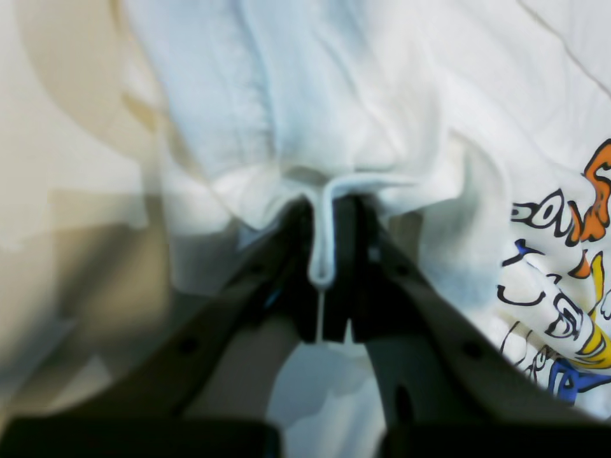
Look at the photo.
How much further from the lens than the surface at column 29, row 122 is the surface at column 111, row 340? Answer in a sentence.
Relative to the camera, the surface at column 111, row 340 is deeper than the surface at column 29, row 122 by 21 mm.

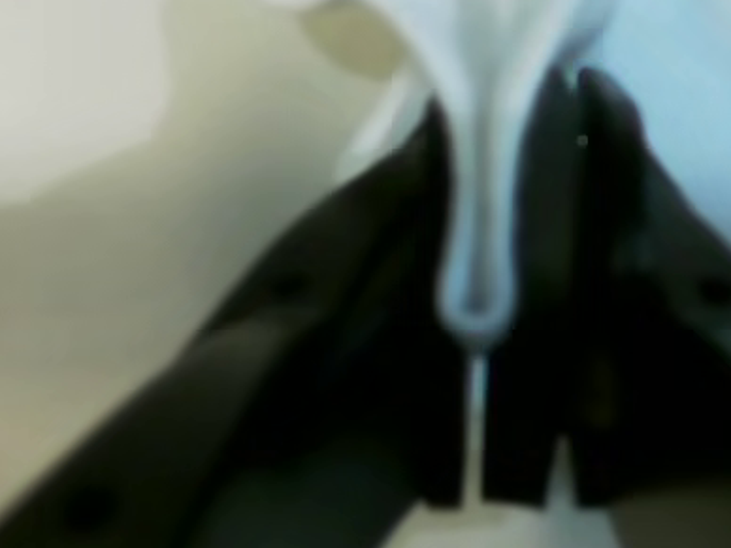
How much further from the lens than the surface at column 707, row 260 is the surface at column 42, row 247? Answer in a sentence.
Relative to the camera, the surface at column 42, row 247 is deeper than the surface at column 707, row 260 by 57 mm.

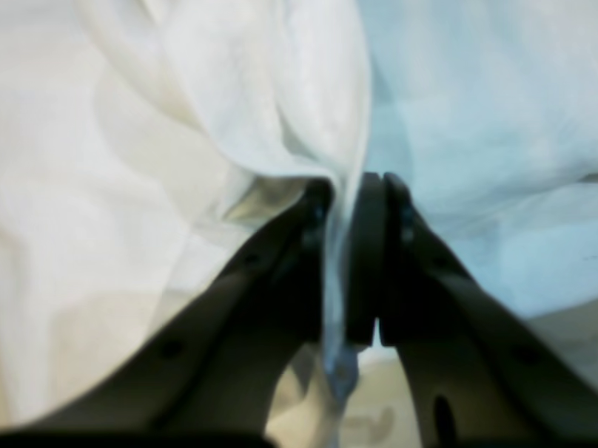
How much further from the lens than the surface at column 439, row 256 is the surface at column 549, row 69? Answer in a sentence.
Relative to the camera, the surface at column 549, row 69 is deeper than the surface at column 439, row 256 by 67 mm.

